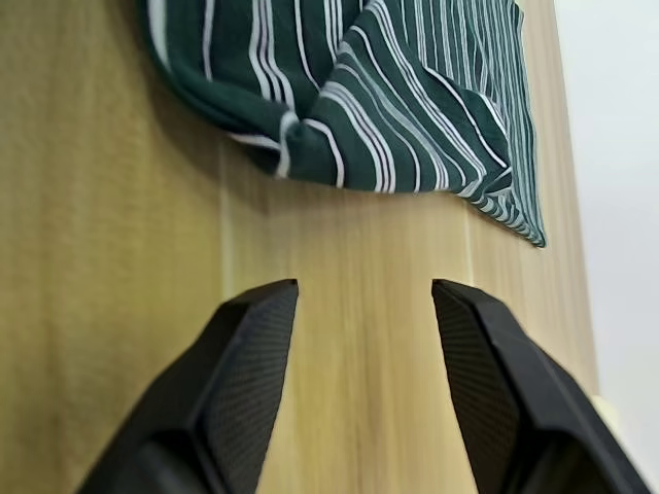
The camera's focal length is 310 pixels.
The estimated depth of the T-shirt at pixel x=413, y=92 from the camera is 18 cm.
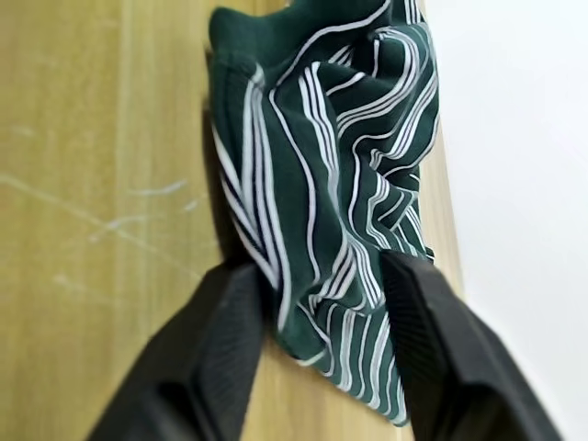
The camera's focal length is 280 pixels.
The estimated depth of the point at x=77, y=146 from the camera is 8 cm.
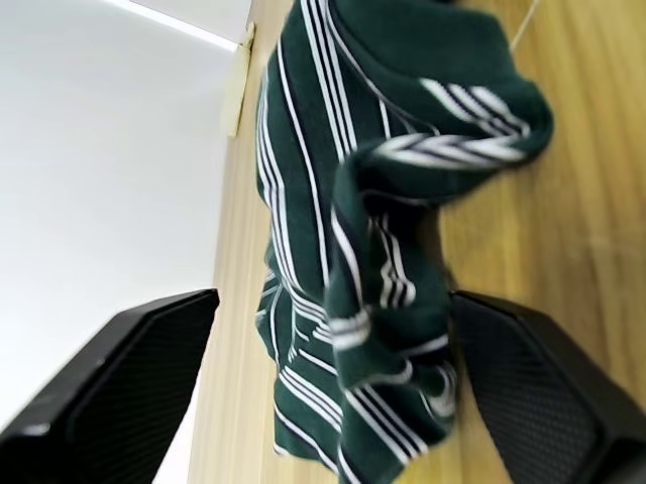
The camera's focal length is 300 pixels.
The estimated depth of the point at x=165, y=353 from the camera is 7 cm.
